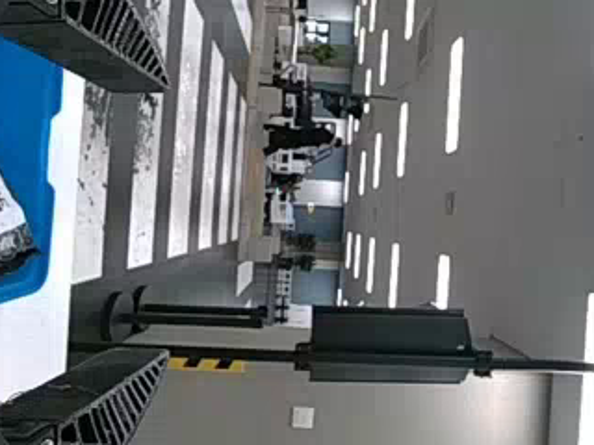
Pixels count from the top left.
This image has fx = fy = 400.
Point column 385, row 314 appears at a camera distance of 1.8 meters.
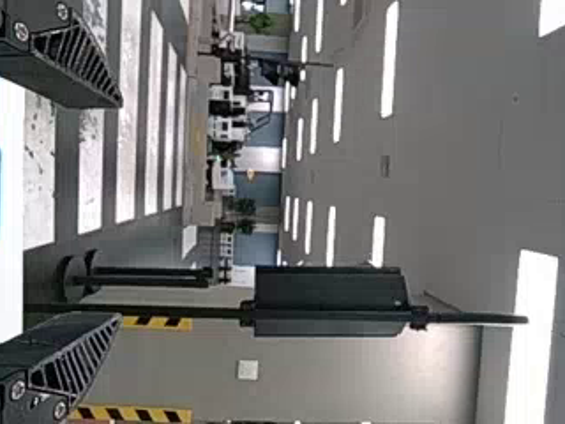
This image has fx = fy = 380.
Point column 493, row 175 appears at a camera distance of 2.5 meters.
